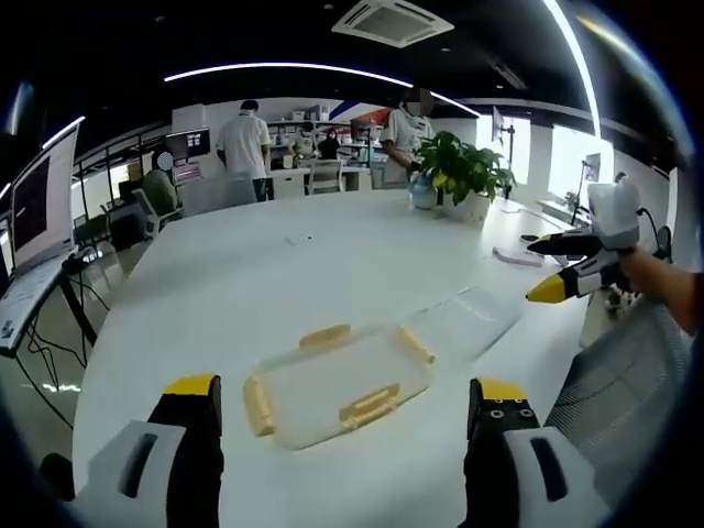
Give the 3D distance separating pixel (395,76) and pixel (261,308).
577.7 cm
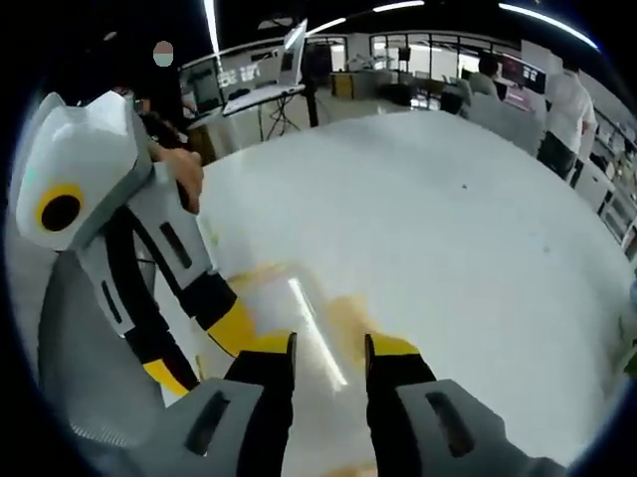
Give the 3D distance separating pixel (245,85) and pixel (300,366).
500.5 cm
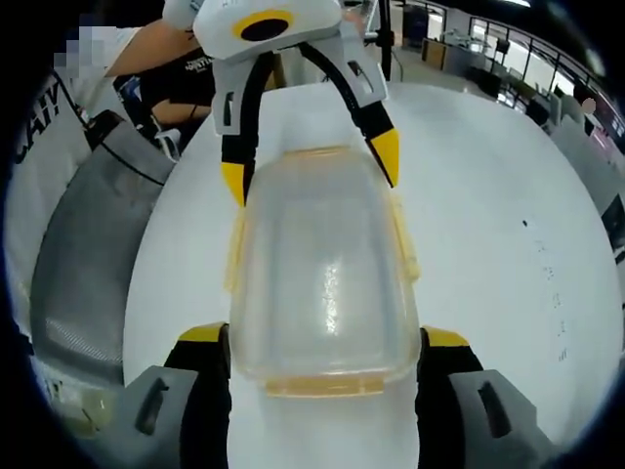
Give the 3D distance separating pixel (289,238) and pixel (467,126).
43.8 cm
